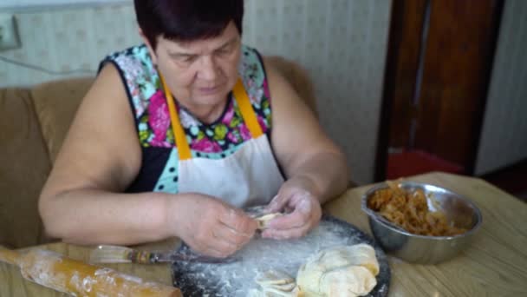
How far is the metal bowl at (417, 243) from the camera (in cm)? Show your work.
Edges: (362, 200), (478, 229)
True span ≈ 25.5 cm
Apparent span = √((478 − 362)² + (229 − 200)²) = 120 px
Focal length ≈ 420 px
Depth = focal length × true span ÷ apparent span = 420 × 25.5 ÷ 120 = 89.2 cm
